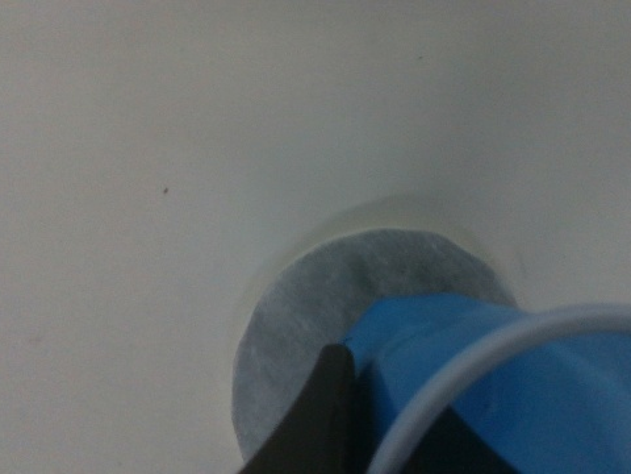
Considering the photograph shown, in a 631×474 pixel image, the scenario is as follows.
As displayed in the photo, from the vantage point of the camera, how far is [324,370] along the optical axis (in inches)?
4.07

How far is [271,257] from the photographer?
17.8cm

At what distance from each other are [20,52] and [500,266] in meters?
0.153

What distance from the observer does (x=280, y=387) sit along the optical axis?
0.179 m

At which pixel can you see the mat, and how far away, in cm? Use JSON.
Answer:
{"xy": [321, 316], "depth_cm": 18.1}

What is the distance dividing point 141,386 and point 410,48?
0.129 m

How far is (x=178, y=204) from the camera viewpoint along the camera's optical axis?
0.175 meters

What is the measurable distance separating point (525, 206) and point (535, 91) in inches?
1.44

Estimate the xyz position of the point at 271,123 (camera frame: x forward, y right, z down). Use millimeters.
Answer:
(178, -13, -34)

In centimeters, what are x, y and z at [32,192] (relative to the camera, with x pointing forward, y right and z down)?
(17.0, -7.8, -1.2)

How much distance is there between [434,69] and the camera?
0.601 ft

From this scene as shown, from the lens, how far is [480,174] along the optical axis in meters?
0.186

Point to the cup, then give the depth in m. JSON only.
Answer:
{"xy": [556, 396], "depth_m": 0.181}

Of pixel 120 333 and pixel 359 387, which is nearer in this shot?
pixel 359 387

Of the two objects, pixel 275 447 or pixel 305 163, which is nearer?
pixel 275 447

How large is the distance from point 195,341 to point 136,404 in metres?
0.024

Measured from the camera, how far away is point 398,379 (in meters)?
0.098

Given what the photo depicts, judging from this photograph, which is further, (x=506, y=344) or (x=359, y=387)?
(x=506, y=344)

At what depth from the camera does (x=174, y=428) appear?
0.578ft
